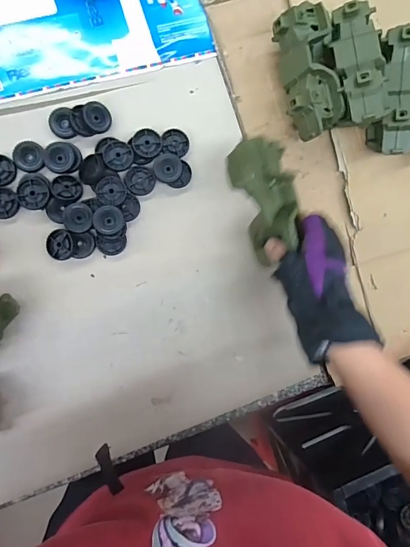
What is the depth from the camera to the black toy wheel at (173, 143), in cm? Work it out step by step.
Edge pixels: (179, 129), (179, 157)
True size across the view ≈ 4.4 cm
Size in pixels = 157 - 129 = 28 px
Focal length ≈ 370 px
Depth = focal length * true size / size in pixels = 370 * 4.4 / 28 = 58.1 cm
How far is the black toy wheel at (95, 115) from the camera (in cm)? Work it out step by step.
Edge pixels: (97, 101), (97, 133)
True size across the view ≈ 4.7 cm
Size in pixels = 133 - 101 = 32 px
Depth = focal length * true size / size in pixels = 370 * 4.7 / 32 = 54.3 cm
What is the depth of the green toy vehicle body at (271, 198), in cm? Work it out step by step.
Edge pixels: (248, 139), (287, 250)
True size across the view ≈ 15.9 cm
Size in pixels = sqrt((287 - 248)^2 + (250 - 139)^2) = 118 px
Depth = focal length * true size / size in pixels = 370 * 15.9 / 118 = 49.9 cm
